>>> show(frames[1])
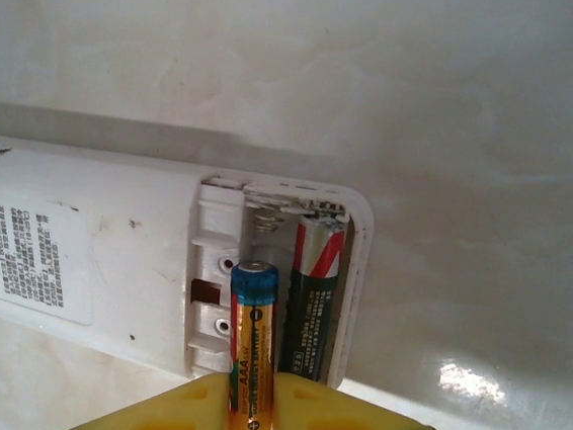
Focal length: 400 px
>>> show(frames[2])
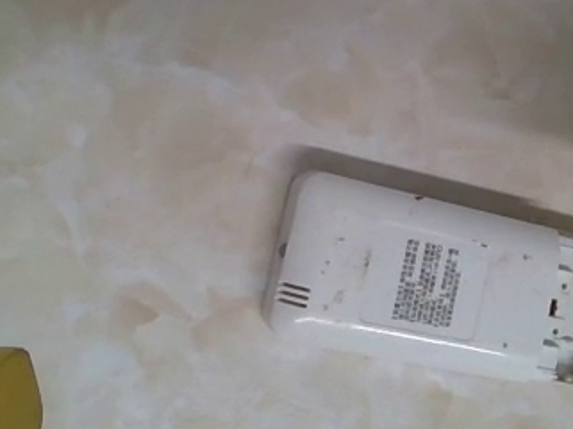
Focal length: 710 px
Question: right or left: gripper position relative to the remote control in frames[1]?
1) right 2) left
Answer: 1

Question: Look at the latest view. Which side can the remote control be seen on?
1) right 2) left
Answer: 1

